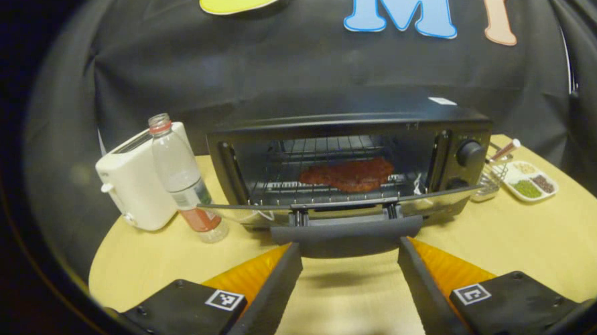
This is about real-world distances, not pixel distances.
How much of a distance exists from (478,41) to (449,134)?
634 millimetres

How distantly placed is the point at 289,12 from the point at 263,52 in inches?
5.99

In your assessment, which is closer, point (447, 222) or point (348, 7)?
point (447, 222)

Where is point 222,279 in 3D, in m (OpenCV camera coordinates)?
(-0.046, 0.071, 0.101)

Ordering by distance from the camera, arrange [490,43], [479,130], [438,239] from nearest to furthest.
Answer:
[479,130] → [438,239] → [490,43]

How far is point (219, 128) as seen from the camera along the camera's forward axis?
0.235 meters

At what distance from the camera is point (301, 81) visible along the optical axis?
55.6 centimetres

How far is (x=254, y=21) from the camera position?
0.466 m

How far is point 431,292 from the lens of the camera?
6.8 centimetres

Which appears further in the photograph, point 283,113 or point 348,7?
point 348,7

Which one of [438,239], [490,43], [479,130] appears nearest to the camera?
[479,130]

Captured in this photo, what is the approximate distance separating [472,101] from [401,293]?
706mm

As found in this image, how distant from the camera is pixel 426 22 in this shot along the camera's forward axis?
1.338ft

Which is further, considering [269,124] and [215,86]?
[215,86]

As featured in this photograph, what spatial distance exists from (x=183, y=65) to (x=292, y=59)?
1.181ft

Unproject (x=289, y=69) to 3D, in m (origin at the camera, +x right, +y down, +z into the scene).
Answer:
(-0.037, -0.307, 0.540)

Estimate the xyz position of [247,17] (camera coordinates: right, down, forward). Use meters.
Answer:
(-0.176, -0.474, 0.459)

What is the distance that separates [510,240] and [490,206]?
3.98 inches

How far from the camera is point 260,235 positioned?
33.6 cm

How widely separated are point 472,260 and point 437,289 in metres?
0.233

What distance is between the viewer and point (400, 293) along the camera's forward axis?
19.6cm

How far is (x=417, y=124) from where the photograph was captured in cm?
19.2

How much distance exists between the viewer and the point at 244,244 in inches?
12.70
